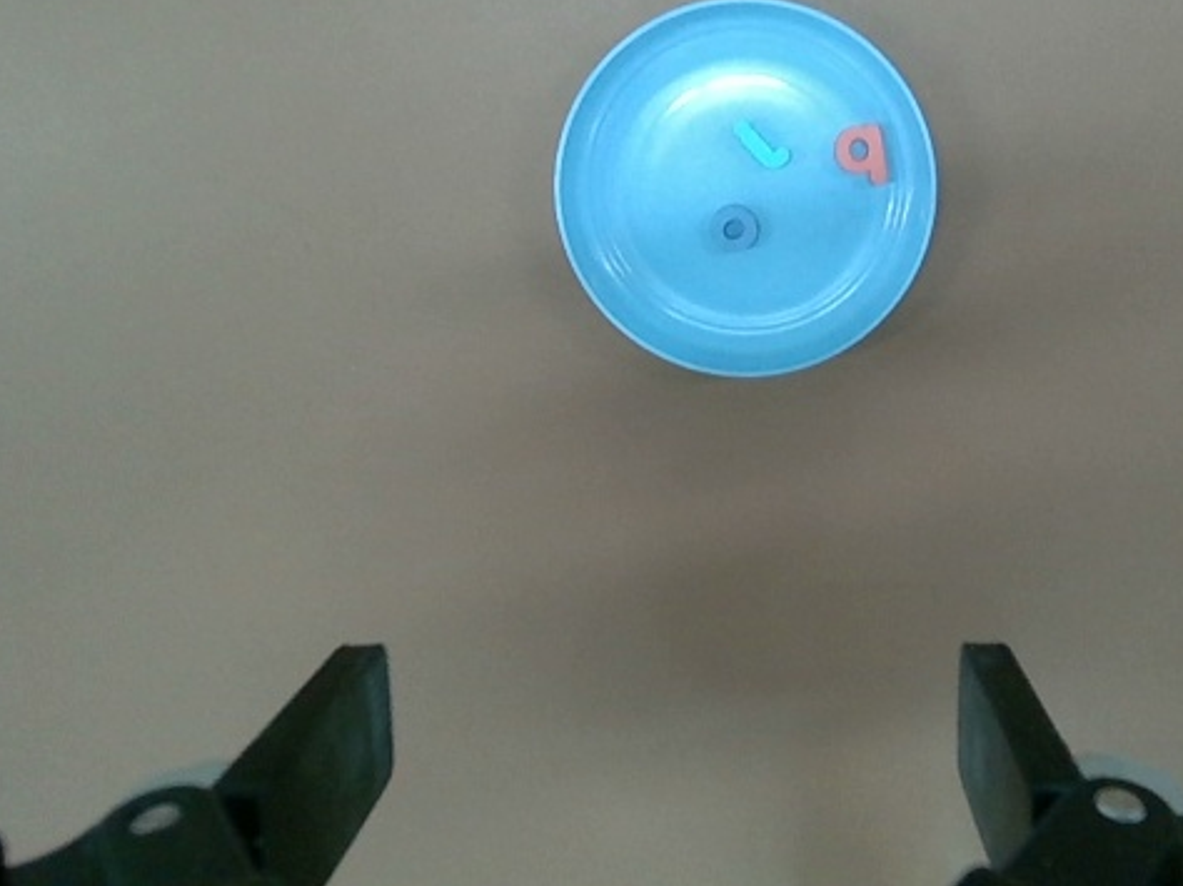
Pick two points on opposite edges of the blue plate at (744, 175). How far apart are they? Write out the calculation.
Physical span: about 19.6 cm
Edges: (557, 187), (934, 187)
Apparent span = 934 - 557 = 377 px
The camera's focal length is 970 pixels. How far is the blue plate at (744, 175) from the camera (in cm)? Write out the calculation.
Depth = focal length * physical span / apparent span = 970 * 19.6 / 377 = 50.4 cm
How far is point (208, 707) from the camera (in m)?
0.617
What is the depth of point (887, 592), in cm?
58.3
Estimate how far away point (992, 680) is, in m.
0.134
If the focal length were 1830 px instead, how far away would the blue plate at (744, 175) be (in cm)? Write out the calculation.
Depth = focal length * physical span / apparent span = 1830 * 19.6 / 377 = 95.1 cm
